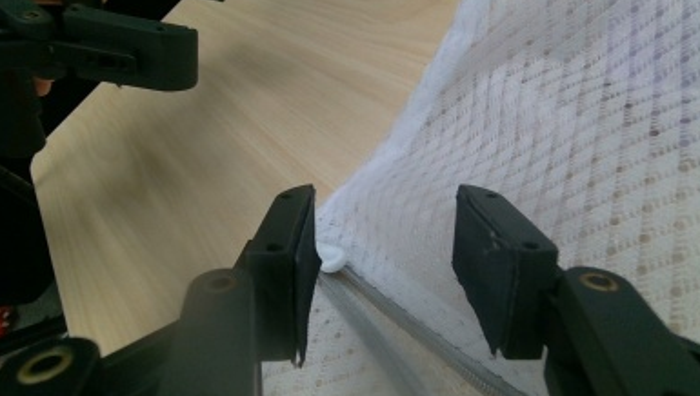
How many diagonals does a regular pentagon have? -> Five
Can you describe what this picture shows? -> A black two-fingered gripper is positioned around the corner of a white mesh fabric item with a zip, lying on a light wooden table, with another dark mechanical part at the upper left.
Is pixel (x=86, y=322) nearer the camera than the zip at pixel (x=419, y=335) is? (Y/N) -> N
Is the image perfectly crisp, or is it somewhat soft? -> Somewhat soft and slightly grainy
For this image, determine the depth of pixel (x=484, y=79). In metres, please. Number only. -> 0.143
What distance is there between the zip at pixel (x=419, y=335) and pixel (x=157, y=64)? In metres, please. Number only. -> 0.130
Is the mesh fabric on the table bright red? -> No, it's white
